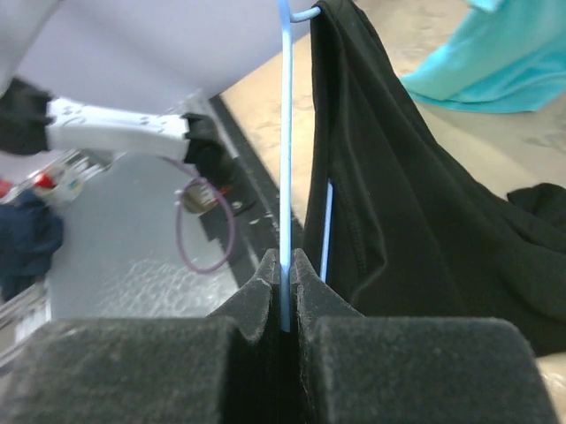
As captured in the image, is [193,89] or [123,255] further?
[193,89]

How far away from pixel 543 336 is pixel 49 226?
92.6 centimetres

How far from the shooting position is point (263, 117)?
2.458ft

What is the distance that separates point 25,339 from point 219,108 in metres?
0.638

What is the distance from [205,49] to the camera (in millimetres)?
790

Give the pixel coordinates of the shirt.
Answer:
(398,221)

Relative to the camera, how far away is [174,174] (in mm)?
758

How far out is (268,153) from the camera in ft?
2.300

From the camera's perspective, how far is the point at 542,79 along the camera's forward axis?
537 millimetres

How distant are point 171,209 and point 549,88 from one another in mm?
701

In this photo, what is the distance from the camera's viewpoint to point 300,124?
704 mm

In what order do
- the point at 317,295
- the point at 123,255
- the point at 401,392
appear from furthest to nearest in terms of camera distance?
the point at 123,255 > the point at 317,295 > the point at 401,392

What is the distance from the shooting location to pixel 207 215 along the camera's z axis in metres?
0.676

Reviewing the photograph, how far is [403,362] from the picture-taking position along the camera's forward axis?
0.032 meters

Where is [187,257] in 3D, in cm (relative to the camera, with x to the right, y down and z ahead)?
(-18.9, 7.6, 65.0)

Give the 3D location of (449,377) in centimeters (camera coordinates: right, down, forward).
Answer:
(1.4, 1.4, 3.1)

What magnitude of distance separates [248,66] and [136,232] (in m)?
0.488

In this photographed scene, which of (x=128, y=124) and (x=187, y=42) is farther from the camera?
(x=187, y=42)
